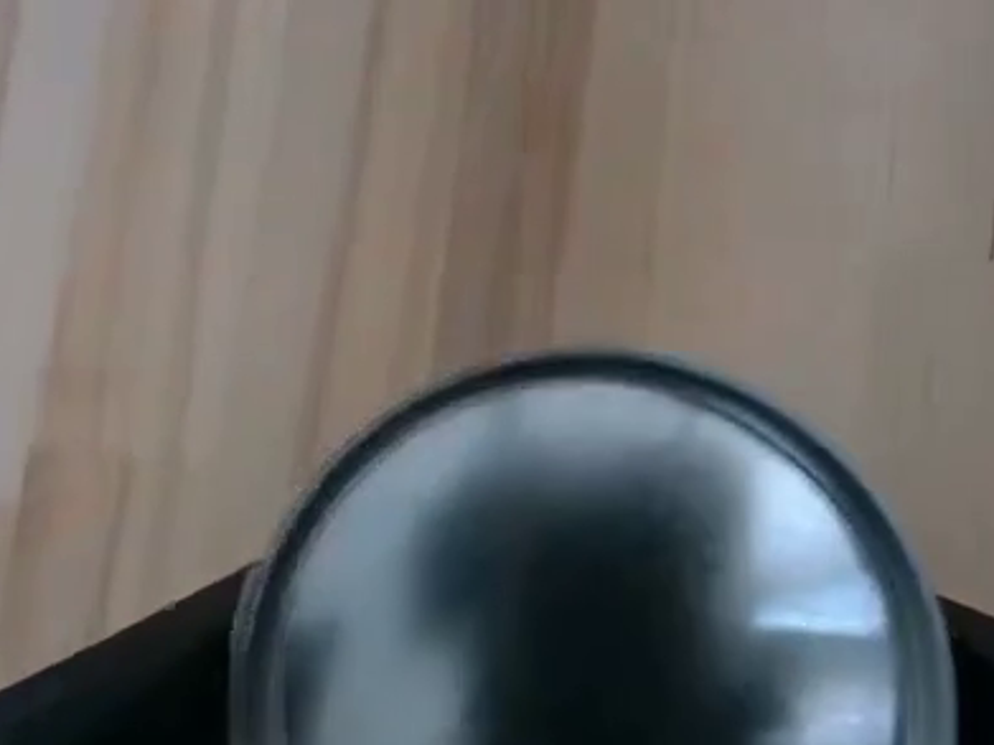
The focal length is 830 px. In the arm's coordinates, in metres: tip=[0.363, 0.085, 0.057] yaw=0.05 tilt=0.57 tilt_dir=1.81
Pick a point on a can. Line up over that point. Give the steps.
Can: at (593, 634)
Where the gripper would land: (582, 609)
Gap right in the picture ≈ 0.002 m
Gap up in the picture ≈ -0.004 m
Picture right, in the arm's axes = (cos(yaw), sin(yaw)) = (cos(0.05), sin(0.05)) = (0.999, 0.050)
Picture up, in the arm's axes = (-sin(yaw), cos(yaw)) = (-0.050, 0.999)
Move = gap right × picture right + gap up × picture up = 0.002 × (0.999, 0.050) + (-0.004) × (-0.050, 0.999) = (0.002, -0.004) m
New position = tip + move = (0.363, 0.085) + (0.002, -0.004) = (0.365, 0.081) m
Length of the move = √(0.002² + (-0.004)²) = 0.004 m
Already lined up (within 0.02 m)? 0.004 < 0.02, so yes
